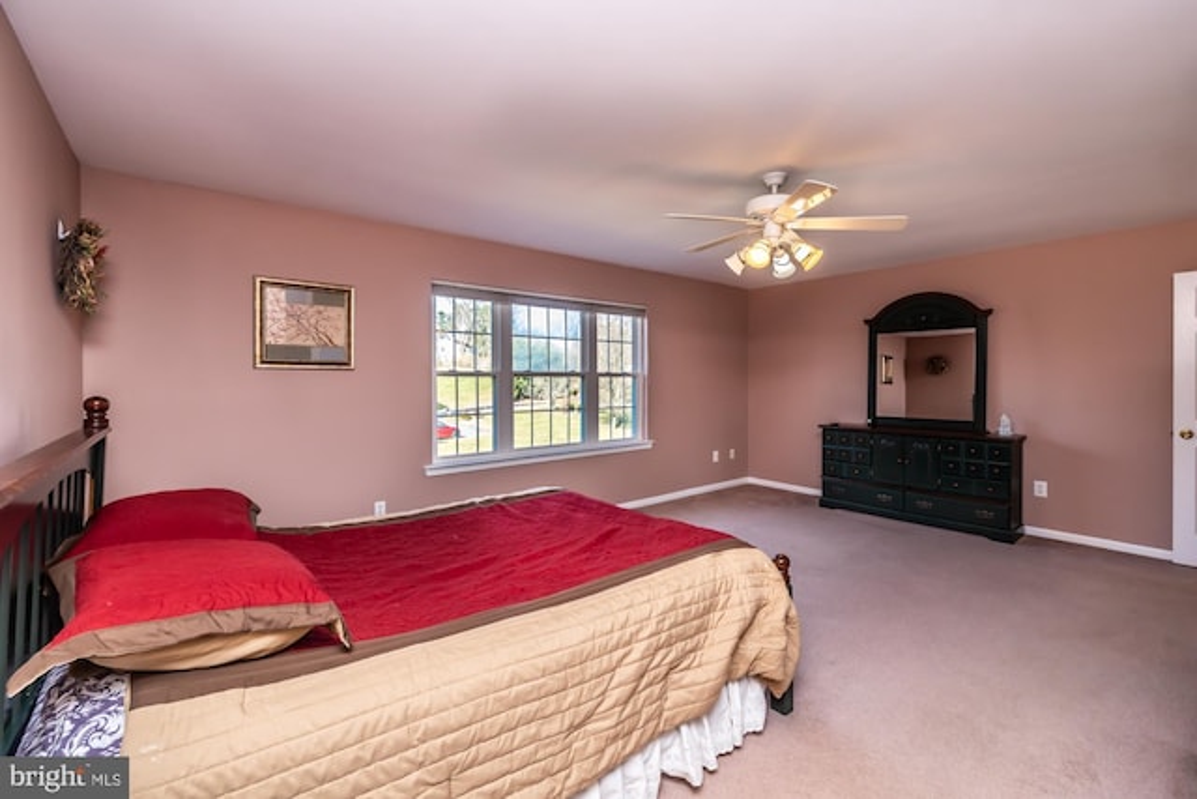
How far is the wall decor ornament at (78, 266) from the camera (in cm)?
227.3
